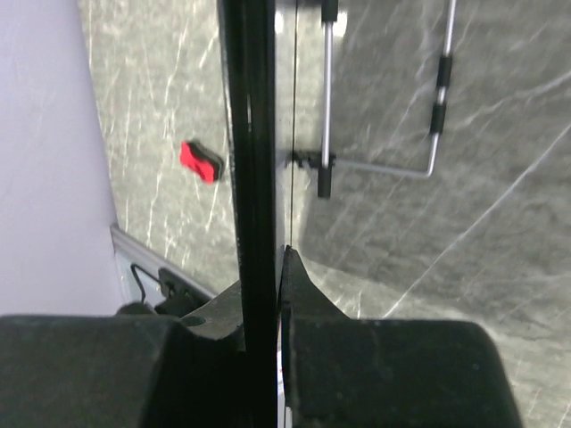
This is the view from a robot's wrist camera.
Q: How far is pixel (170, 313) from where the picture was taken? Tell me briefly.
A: Relative to the camera, pixel (170, 313) sits at a depth of 61.3 centimetres.
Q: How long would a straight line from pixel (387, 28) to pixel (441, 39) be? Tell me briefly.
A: The straight-line distance between pixel (387, 28) and pixel (441, 39) is 4.7 centimetres.
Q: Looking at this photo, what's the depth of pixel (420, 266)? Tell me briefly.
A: Measured from the camera, pixel (420, 266) is 35.1 centimetres away.
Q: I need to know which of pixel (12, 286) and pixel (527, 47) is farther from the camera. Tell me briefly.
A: Of pixel (12, 286) and pixel (527, 47), the camera is farther from pixel (12, 286).
